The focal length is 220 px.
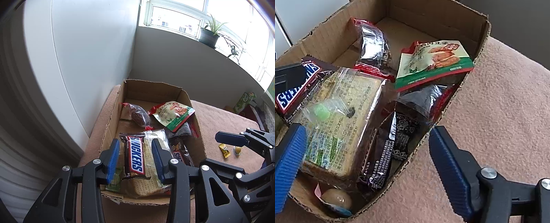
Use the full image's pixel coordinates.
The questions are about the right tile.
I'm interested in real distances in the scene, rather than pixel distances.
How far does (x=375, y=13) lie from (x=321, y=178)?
0.233 m

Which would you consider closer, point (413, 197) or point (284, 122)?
point (284, 122)

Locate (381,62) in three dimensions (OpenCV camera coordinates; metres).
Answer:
(-0.034, -0.056, 0.246)

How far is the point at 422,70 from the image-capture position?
8.50 inches

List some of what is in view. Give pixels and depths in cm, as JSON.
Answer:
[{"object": "cracker packet", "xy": [343, 117], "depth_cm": 19.6}]

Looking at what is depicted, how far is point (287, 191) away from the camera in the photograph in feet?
0.263

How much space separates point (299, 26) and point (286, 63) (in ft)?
0.274

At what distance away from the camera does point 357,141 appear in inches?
7.50

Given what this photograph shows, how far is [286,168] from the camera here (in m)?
0.082

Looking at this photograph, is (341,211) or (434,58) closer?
(341,211)

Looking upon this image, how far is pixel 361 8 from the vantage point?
266 mm

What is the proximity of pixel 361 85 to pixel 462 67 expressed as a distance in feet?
0.320

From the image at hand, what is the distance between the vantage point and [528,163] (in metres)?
0.216

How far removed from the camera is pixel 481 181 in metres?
0.082

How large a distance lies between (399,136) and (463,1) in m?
0.695

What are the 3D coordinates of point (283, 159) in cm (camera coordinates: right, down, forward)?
(-5.2, 2.2, 8.1)

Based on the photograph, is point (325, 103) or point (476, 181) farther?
point (325, 103)

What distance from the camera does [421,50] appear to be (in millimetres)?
239
